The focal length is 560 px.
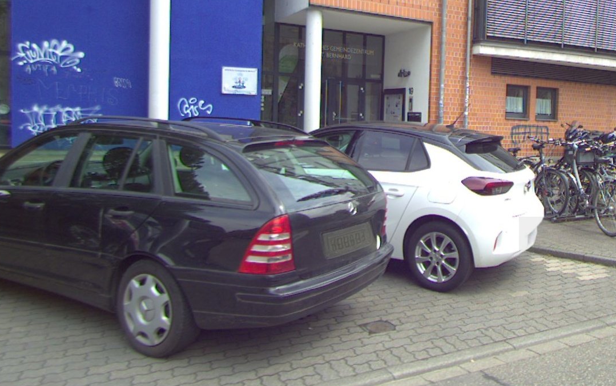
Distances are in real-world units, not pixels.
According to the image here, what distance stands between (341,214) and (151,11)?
10.3 meters

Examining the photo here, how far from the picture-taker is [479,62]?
51.9 feet

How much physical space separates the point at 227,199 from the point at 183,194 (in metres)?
0.38

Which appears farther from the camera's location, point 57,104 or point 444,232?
point 57,104

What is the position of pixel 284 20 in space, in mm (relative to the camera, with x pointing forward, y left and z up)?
(17193, 705, 5030)

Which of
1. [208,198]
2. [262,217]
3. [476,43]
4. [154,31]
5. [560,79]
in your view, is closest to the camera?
[262,217]

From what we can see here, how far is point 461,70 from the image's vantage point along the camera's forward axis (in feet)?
51.0

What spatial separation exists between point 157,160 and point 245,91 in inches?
401

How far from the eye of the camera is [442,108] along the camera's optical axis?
50.9 ft

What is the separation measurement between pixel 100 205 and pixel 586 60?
16715 millimetres

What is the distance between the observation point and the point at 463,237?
479 cm

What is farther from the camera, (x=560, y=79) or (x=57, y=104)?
(x=560, y=79)

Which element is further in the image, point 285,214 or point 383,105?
point 383,105

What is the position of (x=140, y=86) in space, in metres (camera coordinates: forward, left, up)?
(13.40, 3.69, 2.33)

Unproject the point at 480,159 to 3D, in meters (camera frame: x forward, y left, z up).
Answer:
(4.93, -1.57, 0.28)

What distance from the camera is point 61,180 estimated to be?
4280 millimetres

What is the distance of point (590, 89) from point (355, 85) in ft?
26.8

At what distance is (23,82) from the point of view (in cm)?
1299

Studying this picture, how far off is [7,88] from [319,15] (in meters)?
7.50

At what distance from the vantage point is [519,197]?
5282 mm

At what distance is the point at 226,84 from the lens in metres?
13.8

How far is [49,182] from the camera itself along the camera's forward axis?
450 centimetres

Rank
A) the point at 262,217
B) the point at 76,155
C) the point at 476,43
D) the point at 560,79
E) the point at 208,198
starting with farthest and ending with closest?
the point at 560,79
the point at 476,43
the point at 76,155
the point at 208,198
the point at 262,217
